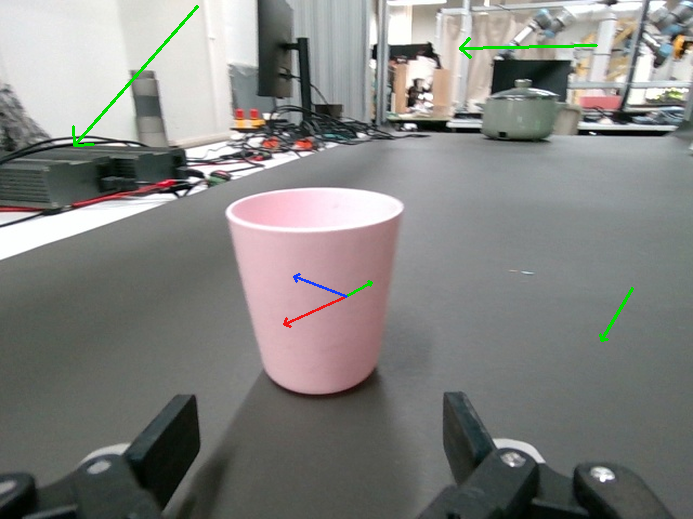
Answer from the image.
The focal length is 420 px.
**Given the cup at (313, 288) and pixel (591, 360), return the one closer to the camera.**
cup at (313, 288)

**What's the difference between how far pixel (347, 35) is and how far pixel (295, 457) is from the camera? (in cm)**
257.8

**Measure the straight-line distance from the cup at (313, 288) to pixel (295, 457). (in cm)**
6.4

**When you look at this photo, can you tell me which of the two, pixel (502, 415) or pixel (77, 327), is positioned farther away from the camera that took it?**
pixel (77, 327)

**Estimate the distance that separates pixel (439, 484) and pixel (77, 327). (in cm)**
22.5

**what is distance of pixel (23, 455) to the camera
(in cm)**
15.8

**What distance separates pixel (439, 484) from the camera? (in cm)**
14.5

